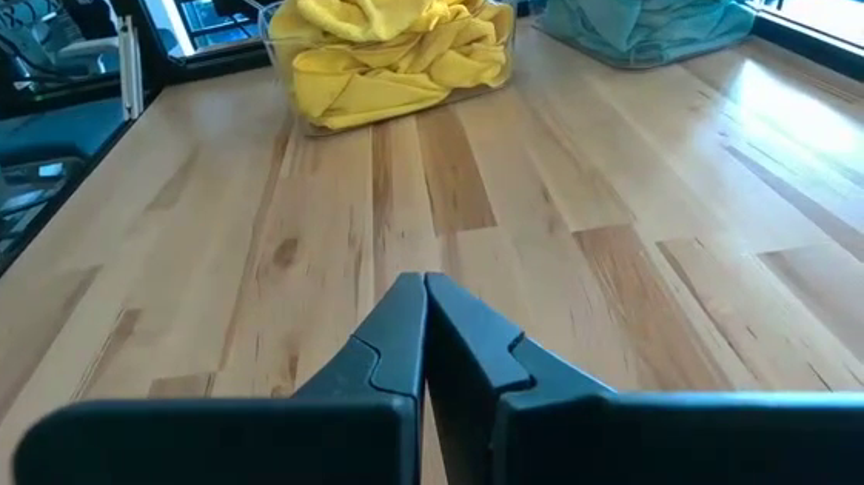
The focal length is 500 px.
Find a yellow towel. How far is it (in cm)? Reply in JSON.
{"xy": [390, 36], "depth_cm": 44.9}
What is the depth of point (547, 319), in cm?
27.6
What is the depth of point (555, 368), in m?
0.07
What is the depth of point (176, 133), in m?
0.60
